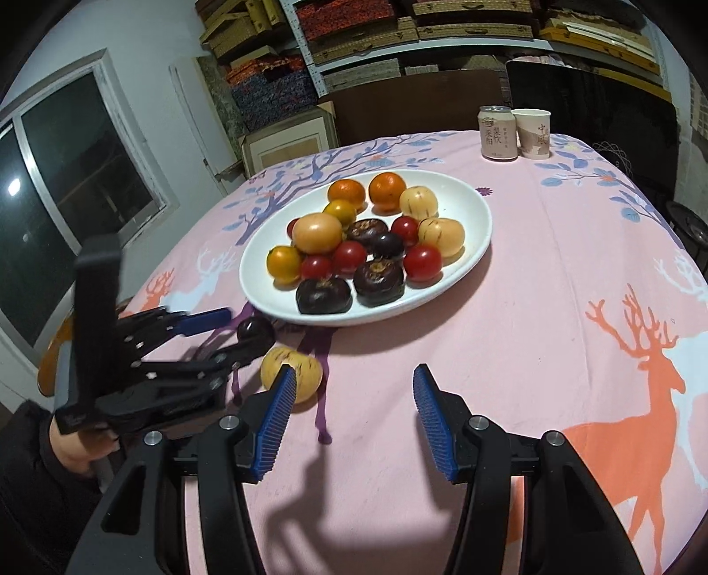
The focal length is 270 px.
Operator: Camera distance of the surface at (433, 186) in centimetres?
Robot: Approximately 30.0cm.
Operator: does the surface at (346, 364) sit closer to the lens than the surface at (567, 161) does
Robot: Yes.
Operator: From this vantage point, how far off is the surface at (448, 474) in centimetres?
Robot: Approximately 6.6cm.
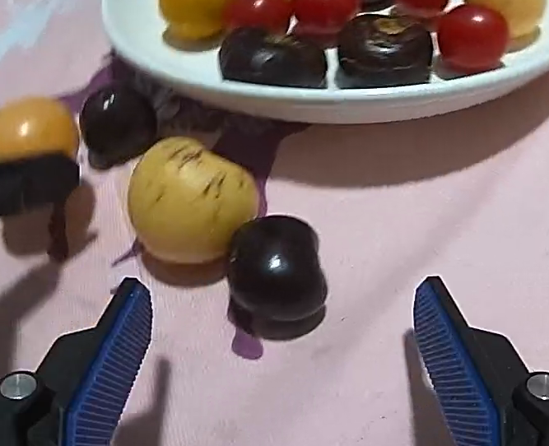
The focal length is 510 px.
Operator: Camera distance of the surface at (411, 435) in centimetres?
Robot: Approximately 12.6cm.
Operator: does the surface at (375, 387) sit closer to the lens than the surface at (38, 389) does
Robot: No.
Operator: From this vantage point, how far off is the surface at (153, 429) in centimetres?
Robot: Approximately 13.9cm.
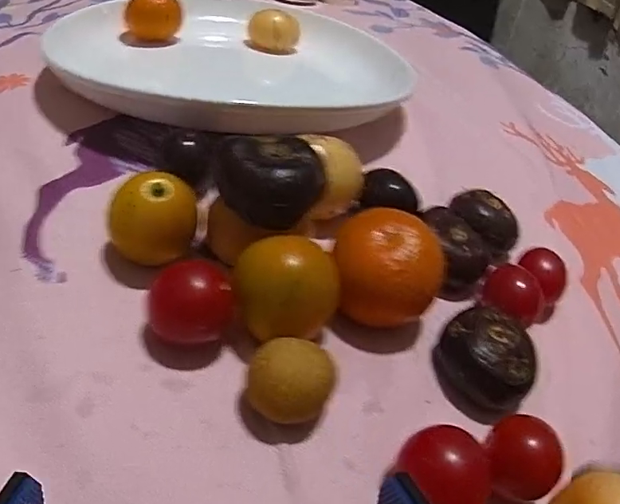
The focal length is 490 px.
Operator: Camera distance of the surface at (332, 376) in centimetres?
Robot: Approximately 14.9cm.
Operator: does the surface at (254, 229) sit closer to the lens than the surface at (359, 0) does
Robot: Yes.
Operator: From this vantage point, how far off is the surface at (101, 43) in centimetres?
Robot: Approximately 33.6cm.
